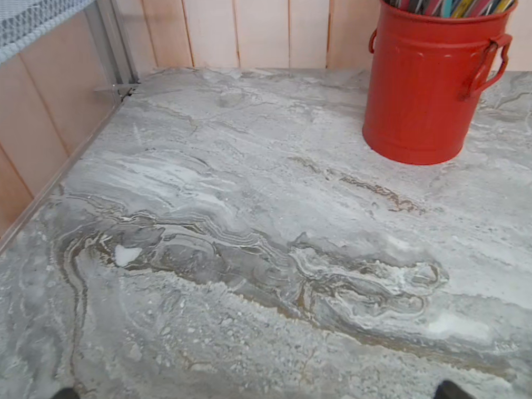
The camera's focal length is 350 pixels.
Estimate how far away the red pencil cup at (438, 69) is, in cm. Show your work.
Physical span ≈ 11.1 cm
Opposite edges: (429, 165), (443, 18)
Span in the image = √((443 − 429)² + (165 − 18)²) = 148 px
Depth = focal length × physical span / span in the image = 350 × 11.1 / 148 = 26.2 cm
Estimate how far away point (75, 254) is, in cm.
26.8
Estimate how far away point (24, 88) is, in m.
0.352
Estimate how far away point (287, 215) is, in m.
0.278
